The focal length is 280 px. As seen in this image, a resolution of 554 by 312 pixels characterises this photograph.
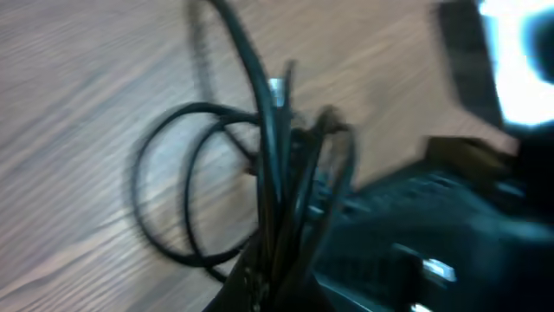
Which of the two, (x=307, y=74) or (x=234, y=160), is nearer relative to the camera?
(x=234, y=160)

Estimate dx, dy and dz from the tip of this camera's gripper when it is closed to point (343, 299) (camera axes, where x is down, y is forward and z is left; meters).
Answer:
(0.018, 0.006, -0.025)

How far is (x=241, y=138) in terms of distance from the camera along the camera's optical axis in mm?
288

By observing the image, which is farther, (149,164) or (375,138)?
(375,138)

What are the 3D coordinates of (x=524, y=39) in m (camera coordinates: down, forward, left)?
(-0.027, 0.065, -0.057)

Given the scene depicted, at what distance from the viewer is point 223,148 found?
0.924ft

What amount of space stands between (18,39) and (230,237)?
0.260 metres

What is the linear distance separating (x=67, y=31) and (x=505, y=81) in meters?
0.330

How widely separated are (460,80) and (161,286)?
26.7 cm

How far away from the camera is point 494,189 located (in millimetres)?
91

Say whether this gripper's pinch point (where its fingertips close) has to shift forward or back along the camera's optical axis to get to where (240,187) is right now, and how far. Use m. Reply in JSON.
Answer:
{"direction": "forward", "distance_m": 0.185}

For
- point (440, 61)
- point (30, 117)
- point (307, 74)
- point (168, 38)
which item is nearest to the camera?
point (30, 117)

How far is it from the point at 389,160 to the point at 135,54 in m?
0.295

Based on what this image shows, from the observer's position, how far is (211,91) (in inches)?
11.28

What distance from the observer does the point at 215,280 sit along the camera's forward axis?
261 mm

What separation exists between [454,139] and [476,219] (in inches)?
2.30

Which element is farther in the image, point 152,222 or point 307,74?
point 307,74

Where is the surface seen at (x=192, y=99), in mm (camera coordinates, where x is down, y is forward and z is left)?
(-57, 280, 85)

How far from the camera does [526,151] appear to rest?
96 mm

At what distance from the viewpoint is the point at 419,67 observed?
36.4 cm

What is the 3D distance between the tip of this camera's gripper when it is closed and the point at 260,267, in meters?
0.022

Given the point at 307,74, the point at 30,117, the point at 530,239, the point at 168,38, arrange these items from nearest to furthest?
the point at 530,239 < the point at 30,117 < the point at 168,38 < the point at 307,74

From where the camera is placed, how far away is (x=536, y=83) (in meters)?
0.067

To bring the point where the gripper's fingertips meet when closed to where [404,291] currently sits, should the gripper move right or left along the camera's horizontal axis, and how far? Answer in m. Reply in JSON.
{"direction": "right", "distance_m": 0.045}

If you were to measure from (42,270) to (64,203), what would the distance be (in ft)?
0.181

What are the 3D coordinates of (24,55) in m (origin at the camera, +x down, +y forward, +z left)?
(-0.089, 0.247, 0.224)

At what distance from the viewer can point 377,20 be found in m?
0.357
